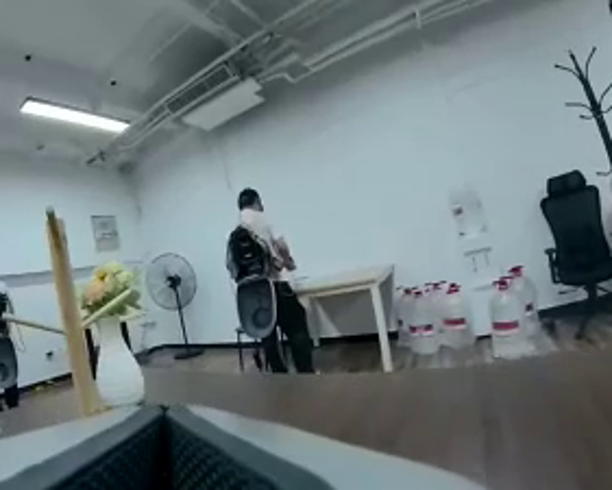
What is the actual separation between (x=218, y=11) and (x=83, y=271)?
132.95 inches

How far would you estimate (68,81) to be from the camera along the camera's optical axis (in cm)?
246.9

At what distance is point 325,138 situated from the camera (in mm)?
3401

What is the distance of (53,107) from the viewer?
2086mm

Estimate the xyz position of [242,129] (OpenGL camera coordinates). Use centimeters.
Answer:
(-67.7, 135.8, -373.3)

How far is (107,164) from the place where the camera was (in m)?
4.083

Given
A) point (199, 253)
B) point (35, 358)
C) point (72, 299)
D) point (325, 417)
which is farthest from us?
point (199, 253)

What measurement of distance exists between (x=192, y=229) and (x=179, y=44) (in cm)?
222.5

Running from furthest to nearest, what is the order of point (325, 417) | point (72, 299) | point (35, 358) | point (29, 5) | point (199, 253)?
point (199, 253), point (35, 358), point (29, 5), point (325, 417), point (72, 299)

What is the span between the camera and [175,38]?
99.75 inches

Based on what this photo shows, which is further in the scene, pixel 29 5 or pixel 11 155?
pixel 11 155

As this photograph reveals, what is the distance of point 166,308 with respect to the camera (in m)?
3.971

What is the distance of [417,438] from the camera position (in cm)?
38.5

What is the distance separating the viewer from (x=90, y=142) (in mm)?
3443

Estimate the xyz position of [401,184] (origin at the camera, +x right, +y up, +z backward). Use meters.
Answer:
(0.884, 0.542, -3.153)

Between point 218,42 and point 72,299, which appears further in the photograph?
point 218,42

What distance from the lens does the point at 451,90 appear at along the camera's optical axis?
2935 mm

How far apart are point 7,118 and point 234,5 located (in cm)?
266.9

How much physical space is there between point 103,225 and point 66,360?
188.4 cm

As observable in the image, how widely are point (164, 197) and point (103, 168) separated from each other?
3.407ft

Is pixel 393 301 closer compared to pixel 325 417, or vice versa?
pixel 325 417

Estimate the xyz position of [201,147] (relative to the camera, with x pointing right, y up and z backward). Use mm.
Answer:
(-1262, 1264, -3950)

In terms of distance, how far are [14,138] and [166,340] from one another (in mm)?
3365
